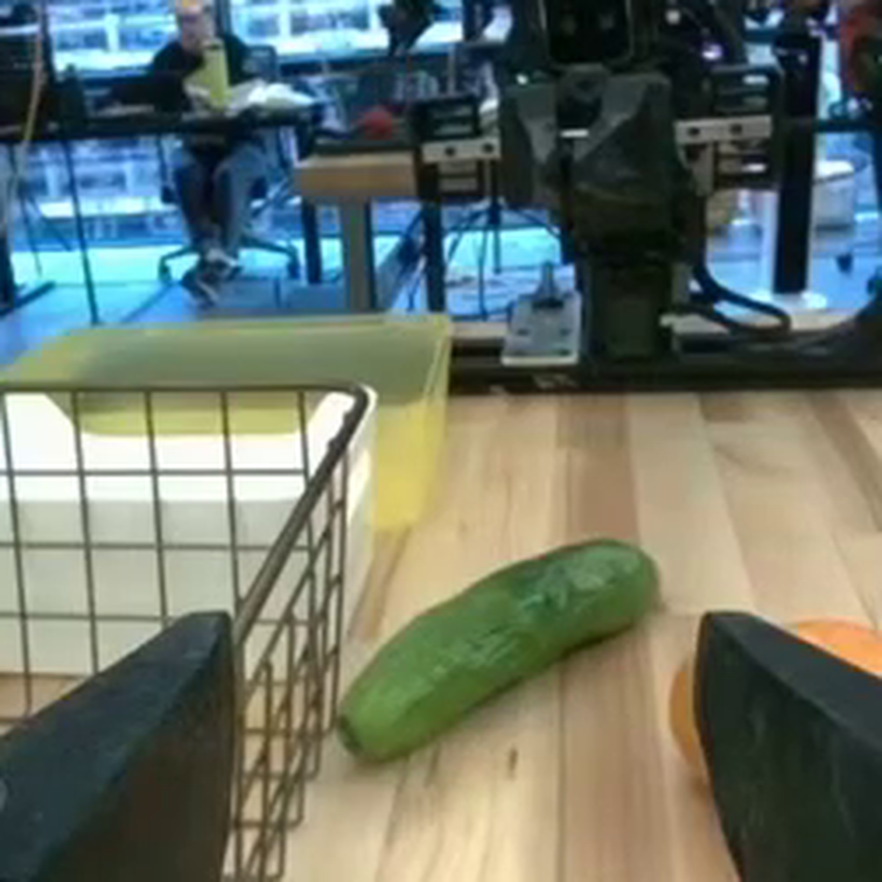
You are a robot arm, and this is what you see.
**What would you say the width of the green cucumber at pixel (565, 600) is? (in centimeters) A rough figure will do. Tell me briefly.**
About 4 cm, judging by the image.

**How far does the green cucumber at pixel (565, 600) lie from the point of view of this shot? (in centimeters) A rough figure will do. Tell me briefly.**
Somewhere near 43 cm.

